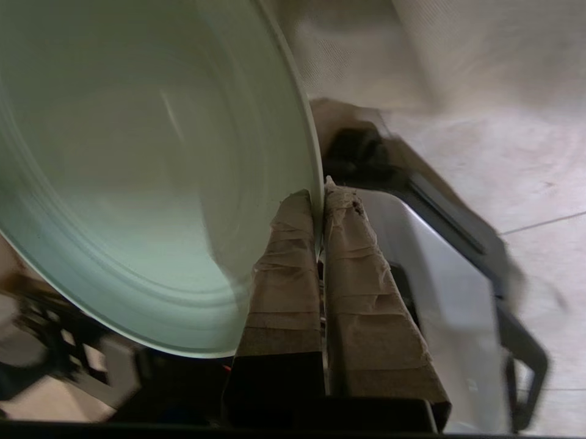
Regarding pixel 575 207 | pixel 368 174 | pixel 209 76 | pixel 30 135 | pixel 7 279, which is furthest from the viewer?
pixel 7 279

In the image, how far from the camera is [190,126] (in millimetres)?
172

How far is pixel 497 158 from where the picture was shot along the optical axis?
585 millimetres

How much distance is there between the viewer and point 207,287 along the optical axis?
0.651 feet

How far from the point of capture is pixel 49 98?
183 millimetres

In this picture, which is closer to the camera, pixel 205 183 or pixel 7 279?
pixel 205 183

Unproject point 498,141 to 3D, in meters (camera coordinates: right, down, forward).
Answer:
(0.301, -0.114, 0.573)

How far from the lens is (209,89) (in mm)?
155

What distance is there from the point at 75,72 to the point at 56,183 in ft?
0.20

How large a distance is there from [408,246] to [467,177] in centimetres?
24.7

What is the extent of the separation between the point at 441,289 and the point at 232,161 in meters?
0.36

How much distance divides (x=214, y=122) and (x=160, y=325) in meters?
0.11

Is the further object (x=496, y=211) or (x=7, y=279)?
(x=7, y=279)

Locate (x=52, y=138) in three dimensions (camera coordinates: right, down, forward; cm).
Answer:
(-12.0, -4.0, 19.3)

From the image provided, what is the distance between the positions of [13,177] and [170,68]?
0.349 ft

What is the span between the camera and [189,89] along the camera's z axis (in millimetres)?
161

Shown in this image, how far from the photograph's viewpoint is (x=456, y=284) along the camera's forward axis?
0.45 m

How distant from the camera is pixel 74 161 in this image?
197mm

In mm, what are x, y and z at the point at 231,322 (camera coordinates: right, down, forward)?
(-29, 49, 186)

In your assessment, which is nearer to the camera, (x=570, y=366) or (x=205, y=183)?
(x=205, y=183)

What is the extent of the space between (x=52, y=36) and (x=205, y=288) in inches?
5.28

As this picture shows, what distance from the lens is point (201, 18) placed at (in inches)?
5.51

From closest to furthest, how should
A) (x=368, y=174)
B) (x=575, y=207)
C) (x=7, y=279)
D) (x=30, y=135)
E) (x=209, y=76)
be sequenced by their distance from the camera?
(x=209, y=76)
(x=30, y=135)
(x=368, y=174)
(x=575, y=207)
(x=7, y=279)
